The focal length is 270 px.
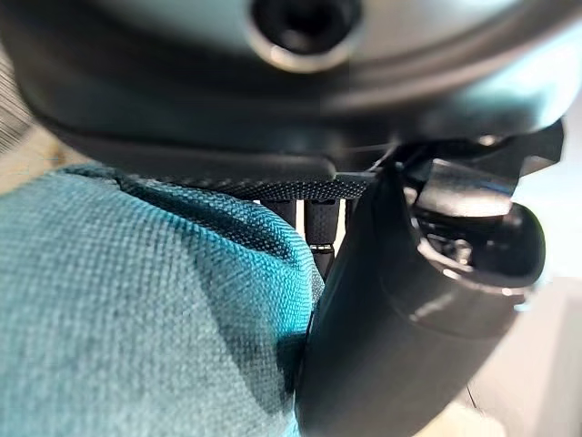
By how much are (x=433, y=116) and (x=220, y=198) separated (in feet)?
0.176

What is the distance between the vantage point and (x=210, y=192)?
0.074 meters

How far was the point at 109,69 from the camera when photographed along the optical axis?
44mm

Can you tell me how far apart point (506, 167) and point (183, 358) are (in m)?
0.086

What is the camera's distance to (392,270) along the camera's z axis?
0.061 m

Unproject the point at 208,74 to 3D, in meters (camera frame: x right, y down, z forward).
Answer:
(-0.015, -0.025, 0.045)

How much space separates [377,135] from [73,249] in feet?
0.228

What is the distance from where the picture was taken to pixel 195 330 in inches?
2.70

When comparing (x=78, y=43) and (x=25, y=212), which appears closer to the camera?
(x=78, y=43)

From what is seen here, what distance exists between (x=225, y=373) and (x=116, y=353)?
2.6 centimetres

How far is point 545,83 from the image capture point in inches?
1.80

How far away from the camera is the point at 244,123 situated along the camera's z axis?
50mm

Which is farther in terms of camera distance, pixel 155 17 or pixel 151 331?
pixel 151 331

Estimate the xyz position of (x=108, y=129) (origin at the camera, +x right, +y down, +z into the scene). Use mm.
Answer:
(-36, -18, 51)

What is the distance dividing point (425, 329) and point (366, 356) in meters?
0.017

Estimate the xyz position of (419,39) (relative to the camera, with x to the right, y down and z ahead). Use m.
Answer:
(0.018, -0.029, 0.043)

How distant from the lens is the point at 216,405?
0.069m

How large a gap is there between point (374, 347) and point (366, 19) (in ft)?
0.215

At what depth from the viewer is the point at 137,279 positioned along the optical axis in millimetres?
64

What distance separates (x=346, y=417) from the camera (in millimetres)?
78

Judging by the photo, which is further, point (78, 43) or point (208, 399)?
point (208, 399)
